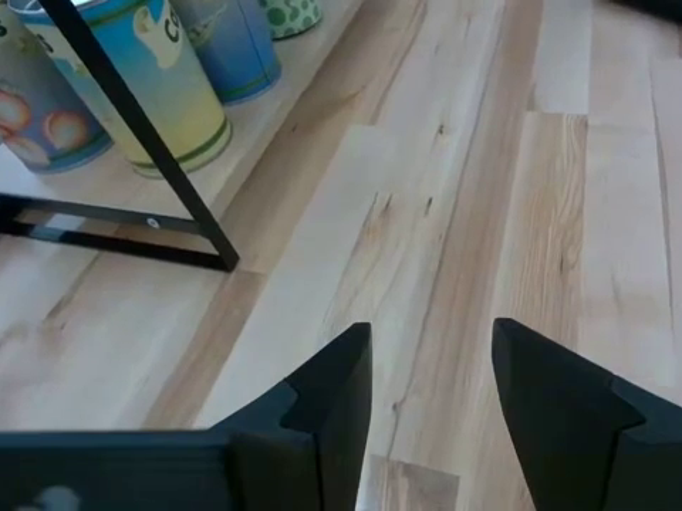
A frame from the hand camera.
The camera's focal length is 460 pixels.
To point right at the blue-topped can near <223, 23>, I need to shift 112 mm left and 97 mm up.
To grasp the black bar near <104, 77>, the jaws have to slide left.
In the gripper's camera frame, the direction toward the black bar near <104, 77> is up.
